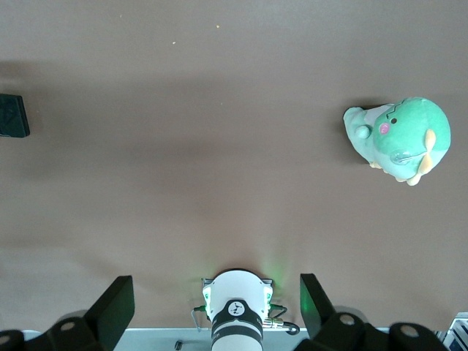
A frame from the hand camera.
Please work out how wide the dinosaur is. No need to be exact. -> I'd estimate 16 centimetres.
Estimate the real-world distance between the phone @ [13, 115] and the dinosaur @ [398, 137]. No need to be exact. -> It comes to 69 centimetres.
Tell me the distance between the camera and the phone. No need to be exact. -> Its depth is about 55 centimetres.
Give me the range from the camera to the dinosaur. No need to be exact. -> It's about 41 centimetres away.
